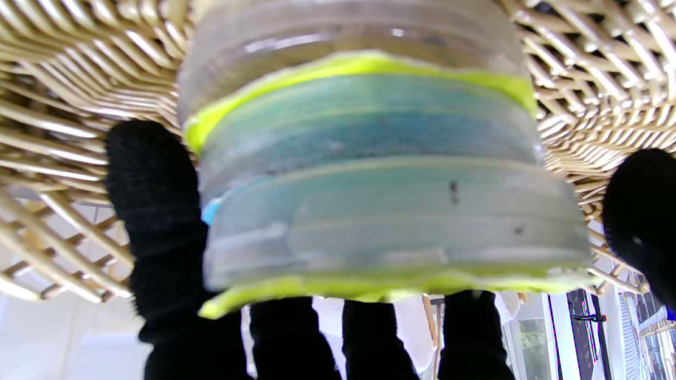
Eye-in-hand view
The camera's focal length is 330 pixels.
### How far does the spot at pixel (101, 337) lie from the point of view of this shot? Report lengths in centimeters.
It's roughly 29.6 cm from the lens.

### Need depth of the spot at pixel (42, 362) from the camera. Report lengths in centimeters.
Depth: 27.1 cm.

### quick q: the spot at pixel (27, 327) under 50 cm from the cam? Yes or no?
yes

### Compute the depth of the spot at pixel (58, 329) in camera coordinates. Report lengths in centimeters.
I'd estimate 28.3 cm.

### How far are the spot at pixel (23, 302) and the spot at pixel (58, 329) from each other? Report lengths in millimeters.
It comes to 34 mm.

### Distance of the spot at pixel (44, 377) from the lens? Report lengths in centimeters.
It's roughly 26.9 cm from the lens.

